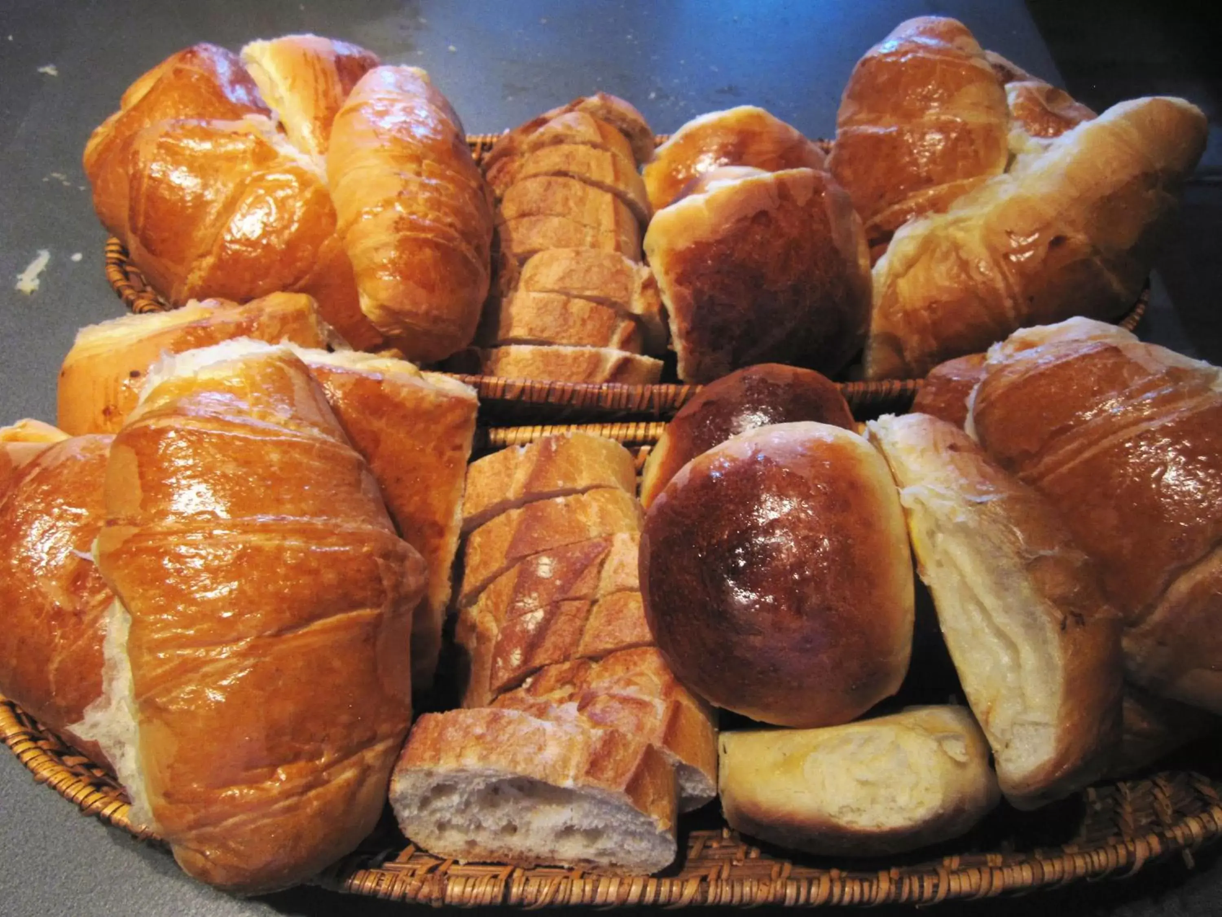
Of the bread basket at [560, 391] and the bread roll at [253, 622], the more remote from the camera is the bread basket.
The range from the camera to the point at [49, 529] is 0.30 m.
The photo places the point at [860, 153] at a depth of 0.41 m.
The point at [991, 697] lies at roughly 0.27 m from the camera.
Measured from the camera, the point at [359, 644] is 0.27 m away.
